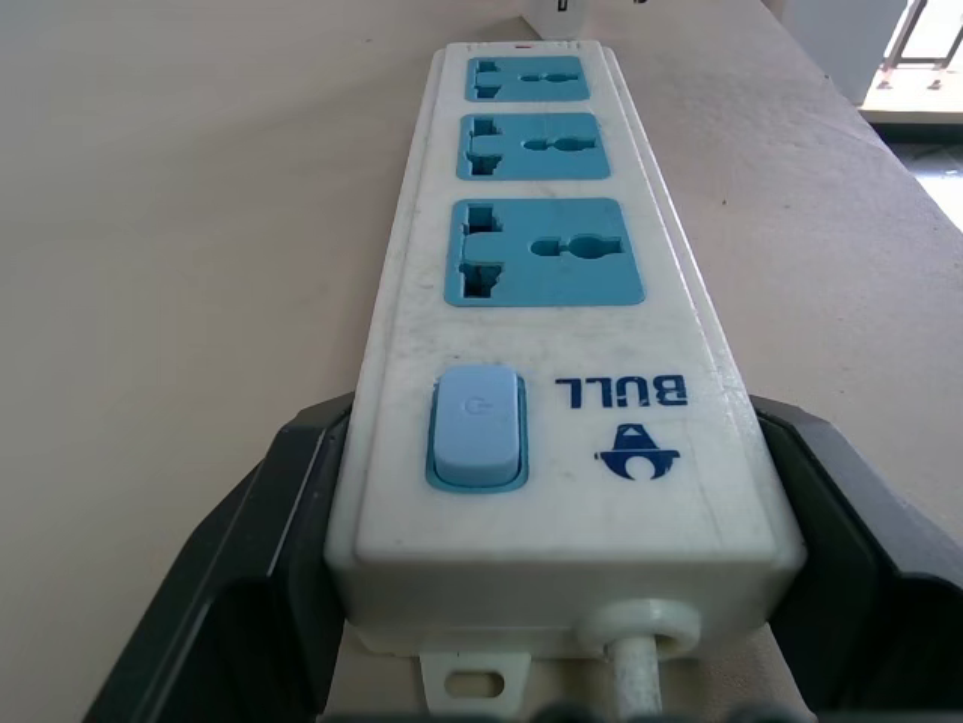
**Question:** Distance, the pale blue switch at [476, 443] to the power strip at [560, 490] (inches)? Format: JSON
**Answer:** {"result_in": 0.5}

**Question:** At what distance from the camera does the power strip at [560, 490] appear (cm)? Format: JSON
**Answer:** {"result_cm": 7.4}

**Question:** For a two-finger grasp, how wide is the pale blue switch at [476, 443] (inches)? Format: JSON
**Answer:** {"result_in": 0.4}

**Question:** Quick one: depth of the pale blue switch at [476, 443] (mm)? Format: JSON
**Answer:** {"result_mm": 75}

